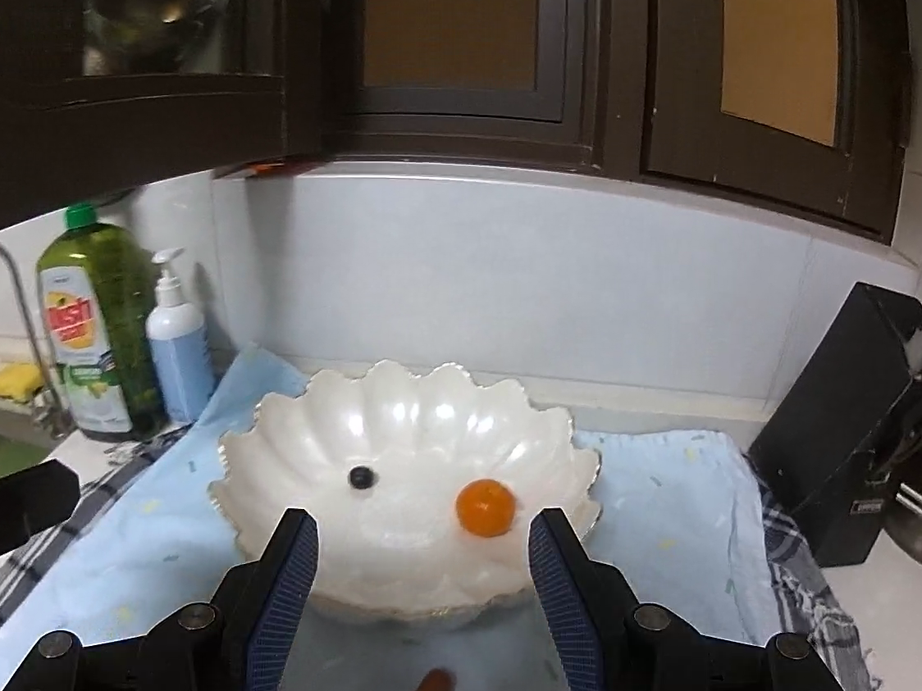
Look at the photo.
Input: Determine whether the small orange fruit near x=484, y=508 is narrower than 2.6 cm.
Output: no
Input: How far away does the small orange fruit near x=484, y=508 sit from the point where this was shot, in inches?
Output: 14 in
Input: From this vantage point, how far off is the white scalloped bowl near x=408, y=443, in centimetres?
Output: 47 cm
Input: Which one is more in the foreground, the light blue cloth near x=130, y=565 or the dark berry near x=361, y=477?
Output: the light blue cloth
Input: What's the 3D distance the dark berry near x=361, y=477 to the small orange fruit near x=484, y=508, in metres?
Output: 0.11 m
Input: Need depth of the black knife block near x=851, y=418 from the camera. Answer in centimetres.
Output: 29 cm
